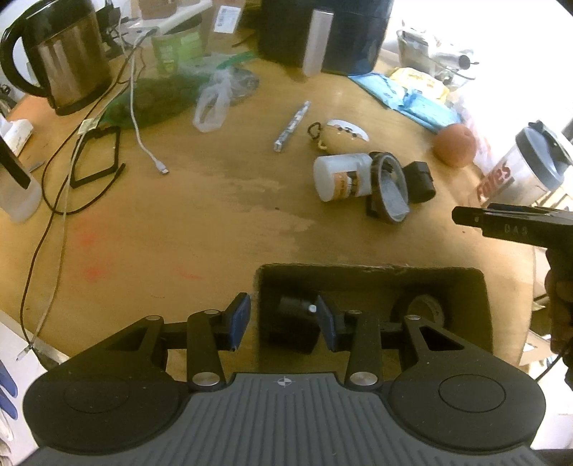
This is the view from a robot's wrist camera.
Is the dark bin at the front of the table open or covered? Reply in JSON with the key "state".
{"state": "open"}
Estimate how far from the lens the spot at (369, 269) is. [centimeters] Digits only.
21.9
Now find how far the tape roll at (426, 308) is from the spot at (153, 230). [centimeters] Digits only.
33.2
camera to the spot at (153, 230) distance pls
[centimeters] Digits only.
28.8
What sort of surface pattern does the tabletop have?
wood grain
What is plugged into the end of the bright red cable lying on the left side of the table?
The cables on the left side of the table are white and black, not bright red, and the white one's visible end isn't plugged into anything.
